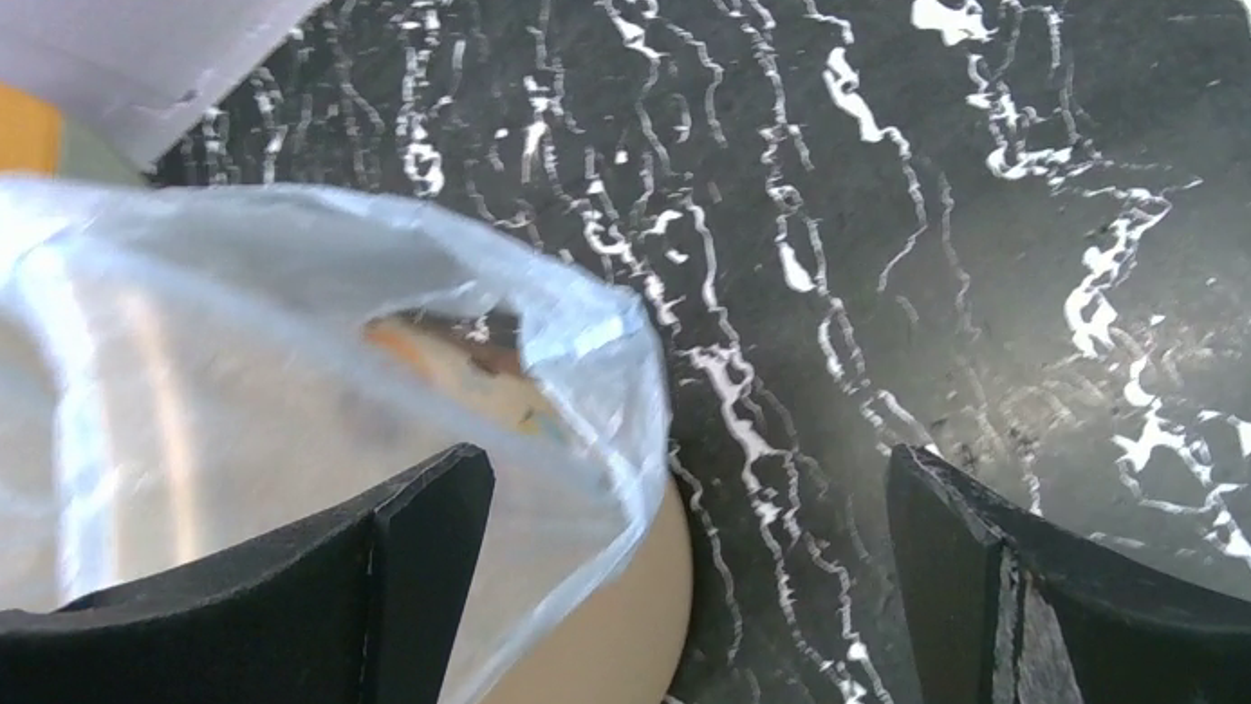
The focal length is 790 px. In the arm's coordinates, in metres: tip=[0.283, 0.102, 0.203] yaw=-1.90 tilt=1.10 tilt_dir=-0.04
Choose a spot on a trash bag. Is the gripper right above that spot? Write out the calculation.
Trash bag: pixel (188, 398)
Where the gripper would land: (930, 475)
Error right in the picture ≈ -0.119 m
Error up in the picture ≈ 0.017 m
Picture right, in the arm's axes = (cos(yaw), sin(yaw)) = (cos(-1.90), sin(-1.90)) = (-0.323, -0.946)
Picture up, in the arm's axes = (-sin(yaw), cos(yaw)) = (0.946, -0.323)
Move = error right × picture right + error up × picture up = -0.119 × (-0.323, -0.946) + 0.017 × (0.946, -0.323) = (0.055, 0.107) m
Goal = tip + move = (0.283, 0.102) + (0.055, 0.107) = (0.338, 0.209) m
Distance to move = √(0.055² + 0.107²) = 0.120 m
Lined up (within 0.02 m)? 0.120 ≥ 0.02, so no
